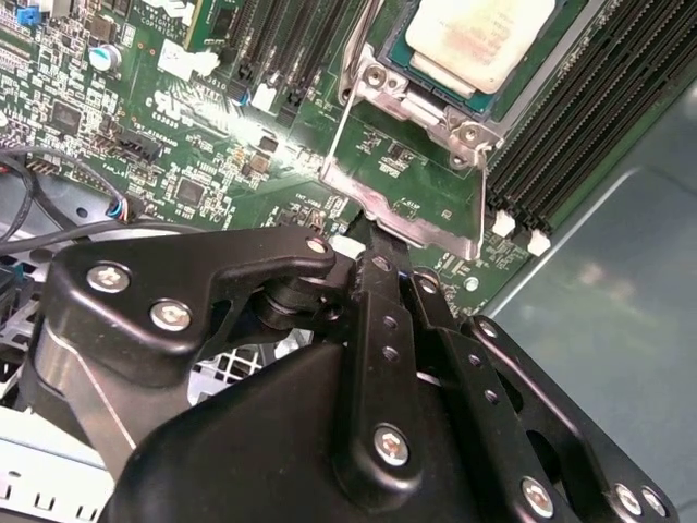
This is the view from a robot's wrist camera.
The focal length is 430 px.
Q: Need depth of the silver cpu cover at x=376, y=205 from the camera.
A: 16.3 cm.
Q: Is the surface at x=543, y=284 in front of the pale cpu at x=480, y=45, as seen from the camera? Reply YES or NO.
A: NO.
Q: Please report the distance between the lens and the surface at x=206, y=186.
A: 20.1 cm.
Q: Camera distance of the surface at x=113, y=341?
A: 6.4 cm.
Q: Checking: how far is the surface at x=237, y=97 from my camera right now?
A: 16.5 cm.
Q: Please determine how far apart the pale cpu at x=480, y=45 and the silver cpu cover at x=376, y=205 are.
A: 7.1 cm.
